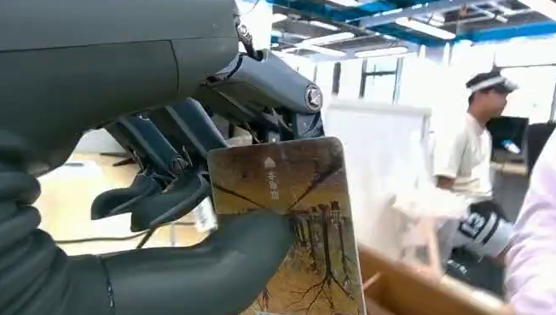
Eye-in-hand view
Operator: Find the depth of pixel (544, 131).
Robot: roughly 0.803 m
Operator: What distance separates pixel (379, 230) from the camera?
Robot: roughly 0.541 m
Operator: Work out how far pixel (358, 178) is from the camera's viewpoint.
Robot: roughly 0.521 m
Operator: How far into the scene is pixel (362, 189), counting from the camera?
Robot: roughly 0.525 m
Operator: Estimate the true distance between pixel (544, 131) and pixel (379, 230).
Robot: roughly 0.550 m
Operator: What distance is there between pixel (362, 189) and pixel (358, 178)?
Robot: roughly 0.019 m
